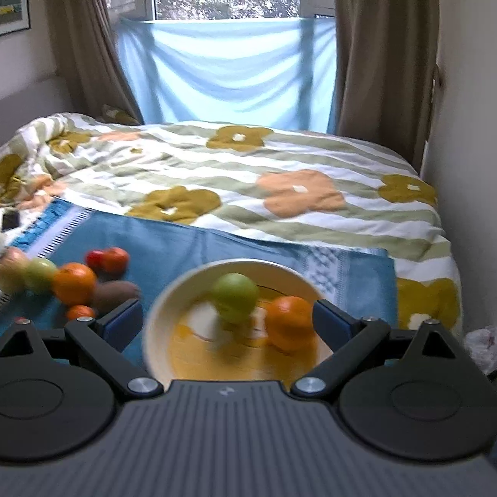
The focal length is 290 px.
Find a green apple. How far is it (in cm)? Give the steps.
Location: (233, 296)
Edge pixels: (221, 317), (245, 276)
Size in pixels = √((245 - 221)² + (317 - 276)²) = 48 px
Actual size ≈ 5.2 cm
Depth = focal length × actual size / size in pixels = 290 × 5.2 / 48 = 31.4 cm
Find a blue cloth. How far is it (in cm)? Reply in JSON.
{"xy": [239, 71], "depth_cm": 142.3}
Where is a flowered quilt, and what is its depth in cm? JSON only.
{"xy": [263, 183], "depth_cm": 91.3}
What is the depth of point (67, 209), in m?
0.53
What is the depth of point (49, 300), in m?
0.35
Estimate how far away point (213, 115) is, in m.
1.62
